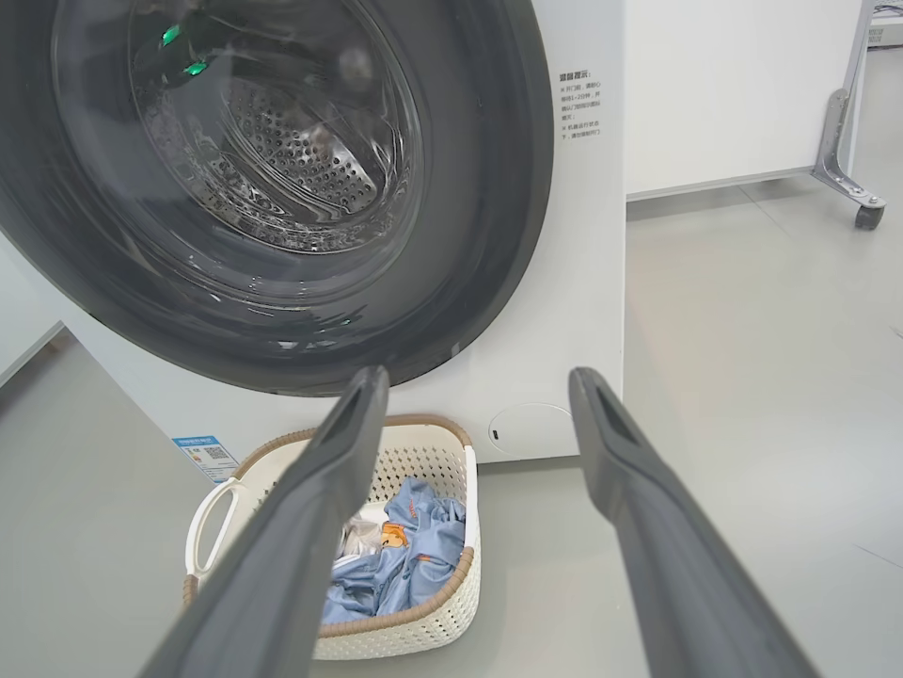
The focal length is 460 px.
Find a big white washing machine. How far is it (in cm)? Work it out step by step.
Position in the image: (298, 182)
Edge pixels: (0, 231), (624, 231)
Size in pixels = 624 - 0 = 624 px
Actual size ≈ 53.5 cm
Distance = focal length · actual size / size in pixels = 460 · 53.5 / 624 = 39.4 cm
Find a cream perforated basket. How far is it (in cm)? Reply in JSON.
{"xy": [424, 441], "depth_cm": 54.1}
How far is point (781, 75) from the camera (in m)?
0.847
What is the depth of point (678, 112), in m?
0.897
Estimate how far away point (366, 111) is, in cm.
36.5
